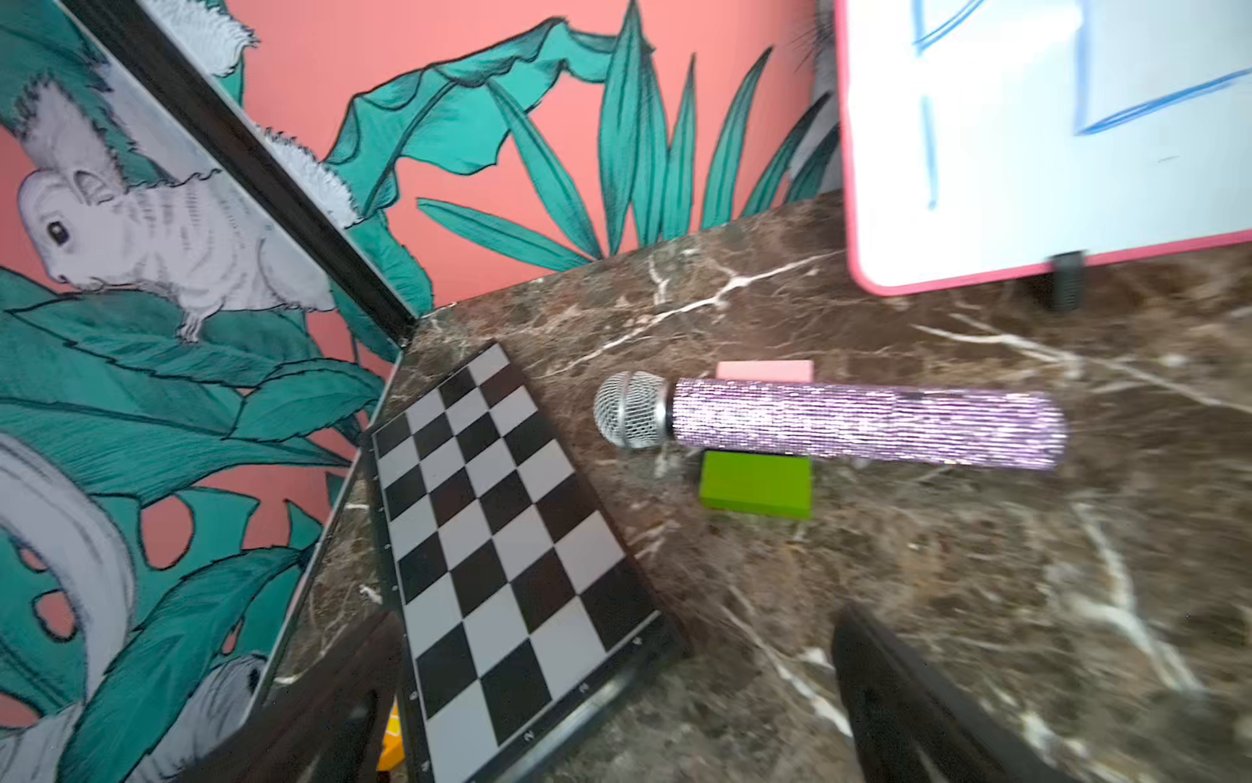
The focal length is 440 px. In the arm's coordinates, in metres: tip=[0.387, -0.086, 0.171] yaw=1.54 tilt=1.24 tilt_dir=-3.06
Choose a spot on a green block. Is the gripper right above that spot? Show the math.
Green block: at (745, 482)
Going straight down, the gripper lands at: (720, 728)
Error right in the picture ≈ 0.035 m
Error up in the picture ≈ 0.103 m
Picture right, in the arm's axes = (cos(yaw), sin(yaw)) = (cos(1.54), sin(1.54)) = (0.031, 1.000)
Picture up, in the arm's axes = (-sin(yaw), cos(yaw)) = (-1.000, 0.031)
Move = error right × picture right + error up × picture up = 0.035 × (0.031, 1.000) + 0.103 × (-1.000, 0.031) = (-0.102, 0.038) m
Target = tip + move = (0.387, -0.086) + (-0.102, 0.038) = (0.285, -0.048) m
Length of the move = √((-0.102)² + 0.038²) = 0.109 m
Lined up (within 0.02 m)? 0.109 ≥ 0.02, so no
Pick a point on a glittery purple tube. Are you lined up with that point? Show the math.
Glittery purple tube: at (815, 419)
Going straight down, the gripper lands at: (720, 728)
Error right in the picture ≈ 0.078 m
Error up in the picture ≈ 0.119 m
Picture right, in the arm's axes = (cos(yaw), sin(yaw)) = (cos(1.54), sin(1.54)) = (0.031, 1.000)
Picture up, in the arm's axes = (-sin(yaw), cos(yaw)) = (-1.000, 0.031)
Move = error right × picture right + error up × picture up = 0.078 × (0.031, 1.000) + 0.119 × (-1.000, 0.031) = (-0.117, 0.082) m
Target = tip + move = (0.387, -0.086) + (-0.117, 0.082) = (0.270, -0.004) m
Length of the move = √((-0.117)² + 0.082²) = 0.143 m
Lined up (within 0.02 m)? 0.143 ≥ 0.02, so no
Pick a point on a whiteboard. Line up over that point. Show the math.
Whiteboard: at (1050, 126)
Going straight down, the gripper lands at: (720, 728)
Error right in the picture ≈ 0.232 m
Error up in the picture ≈ 0.227 m
Picture right, in the arm's axes = (cos(yaw), sin(yaw)) = (cos(1.54), sin(1.54)) = (0.031, 1.000)
Picture up, in the arm's axes = (-sin(yaw), cos(yaw)) = (-1.000, 0.031)
Move = error right × picture right + error up × picture up = 0.232 × (0.031, 1.000) + 0.227 × (-1.000, 0.031) = (-0.220, 0.239) m
Target = tip + move = (0.387, -0.086) + (-0.220, 0.239) = (0.167, 0.153) m
Length of the move = √((-0.220)² + 0.239²) = 0.325 m
Lined up before moving (within 0.02 m)? 0.325 ≥ 0.02, so no
